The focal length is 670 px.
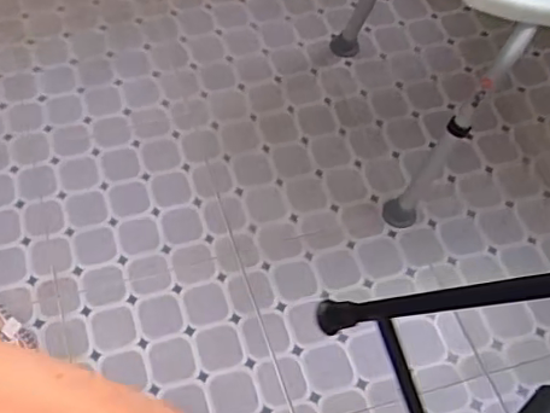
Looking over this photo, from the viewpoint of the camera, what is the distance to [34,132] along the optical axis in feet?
3.984

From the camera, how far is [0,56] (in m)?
1.308

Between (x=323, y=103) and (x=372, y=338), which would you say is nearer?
(x=372, y=338)

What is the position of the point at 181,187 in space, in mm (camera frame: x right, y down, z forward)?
(-171, -34, 1197)

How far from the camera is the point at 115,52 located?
1327 millimetres

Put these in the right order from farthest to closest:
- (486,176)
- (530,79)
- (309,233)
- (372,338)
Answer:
(530,79) > (486,176) > (309,233) > (372,338)

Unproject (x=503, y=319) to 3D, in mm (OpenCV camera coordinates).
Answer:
(361, 181, 1127)

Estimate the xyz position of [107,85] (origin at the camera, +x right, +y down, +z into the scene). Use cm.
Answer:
(-33.1, -23.9, 129.4)

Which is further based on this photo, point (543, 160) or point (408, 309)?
point (543, 160)

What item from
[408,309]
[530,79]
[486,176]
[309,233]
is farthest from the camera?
[530,79]

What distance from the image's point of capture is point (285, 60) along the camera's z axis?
1397 mm

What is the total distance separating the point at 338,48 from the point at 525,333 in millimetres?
654

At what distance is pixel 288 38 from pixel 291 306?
615 millimetres

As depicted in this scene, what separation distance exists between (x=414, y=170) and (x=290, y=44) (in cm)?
39.2

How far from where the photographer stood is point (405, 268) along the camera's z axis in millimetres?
1155

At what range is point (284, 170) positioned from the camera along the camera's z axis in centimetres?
123.1

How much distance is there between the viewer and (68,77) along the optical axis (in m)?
1.298

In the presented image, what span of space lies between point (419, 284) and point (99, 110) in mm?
658

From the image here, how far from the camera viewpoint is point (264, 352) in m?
1.042

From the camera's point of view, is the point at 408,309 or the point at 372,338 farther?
the point at 372,338

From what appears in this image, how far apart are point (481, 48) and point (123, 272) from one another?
0.908m

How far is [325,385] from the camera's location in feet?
3.377

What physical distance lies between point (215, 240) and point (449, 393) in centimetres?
43.2
